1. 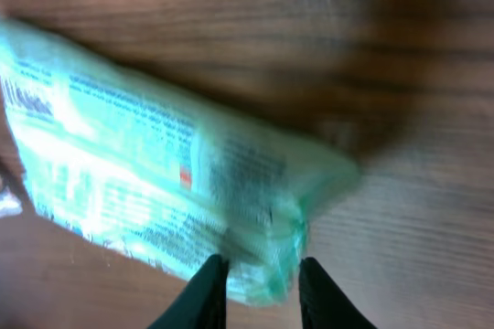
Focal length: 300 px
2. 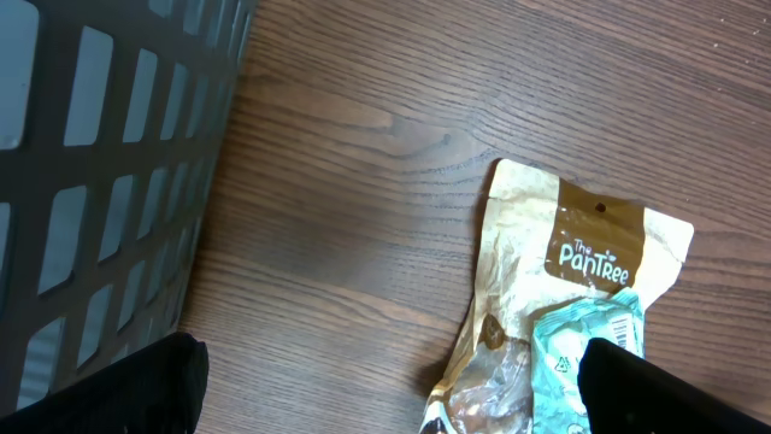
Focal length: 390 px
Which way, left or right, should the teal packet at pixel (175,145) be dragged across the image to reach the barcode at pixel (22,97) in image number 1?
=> Left
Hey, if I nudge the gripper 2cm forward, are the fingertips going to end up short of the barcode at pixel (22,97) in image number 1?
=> Yes
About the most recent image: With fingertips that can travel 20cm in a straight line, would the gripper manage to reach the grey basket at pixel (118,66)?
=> Yes
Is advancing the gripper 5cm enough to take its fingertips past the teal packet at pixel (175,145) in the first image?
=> Yes
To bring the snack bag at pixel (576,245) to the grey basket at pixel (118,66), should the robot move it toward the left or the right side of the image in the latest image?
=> Left
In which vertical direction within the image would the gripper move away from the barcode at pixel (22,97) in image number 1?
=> Down
